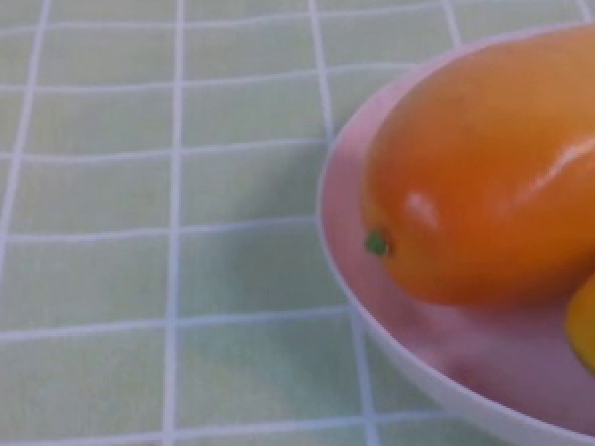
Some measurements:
Which is farther out, pixel [224, 262] or pixel [417, 272]?
[A] pixel [224, 262] [B] pixel [417, 272]
Answer:
[A] pixel [224, 262]
Between pixel [181, 205] and pixel [214, 85], what's the distance?
[A] 3cm [B] 2cm [C] 7cm
Answer:
[C] 7cm
Does pixel [99, 201] appear deeper in the image than pixel [19, 386]?
[A] No [B] Yes
Answer:
[B] Yes
Estimate depth: pixel [181, 205].
[A] 36cm [B] 24cm
Answer:
[A] 36cm
From this vantage point, how far off is pixel [173, 75]?
[A] 88cm [B] 41cm
Answer:
[B] 41cm
